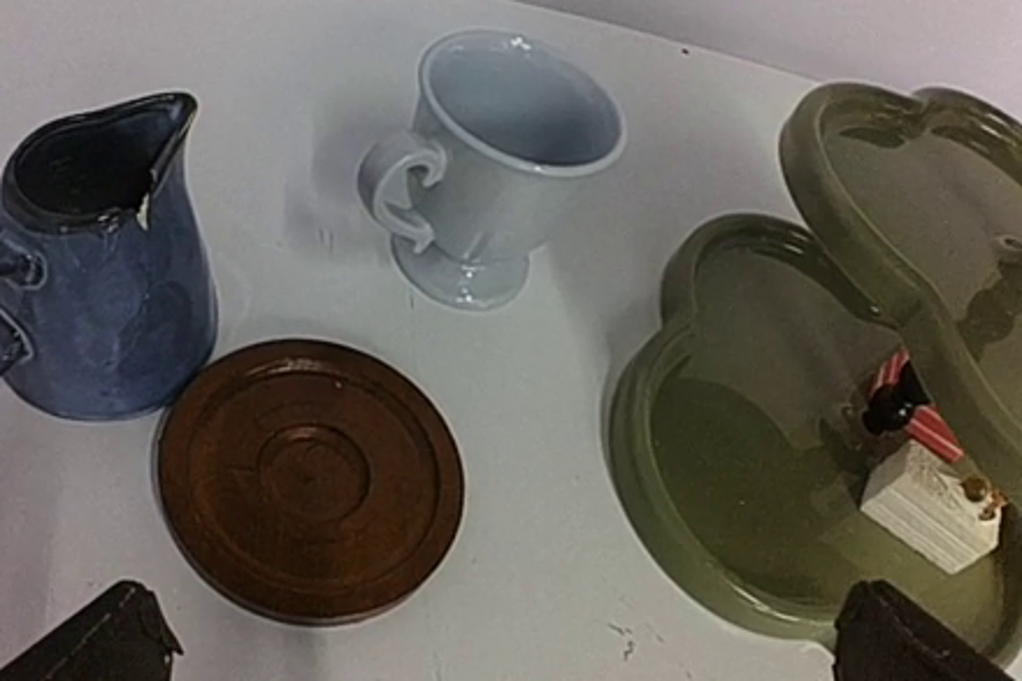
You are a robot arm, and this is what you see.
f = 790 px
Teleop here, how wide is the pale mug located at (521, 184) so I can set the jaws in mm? 69 mm
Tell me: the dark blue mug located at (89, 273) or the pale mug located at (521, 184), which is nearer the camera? the dark blue mug
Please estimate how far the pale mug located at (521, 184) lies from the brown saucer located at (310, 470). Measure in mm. 128 mm
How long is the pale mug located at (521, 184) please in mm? 117 mm
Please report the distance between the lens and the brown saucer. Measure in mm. 265 mm
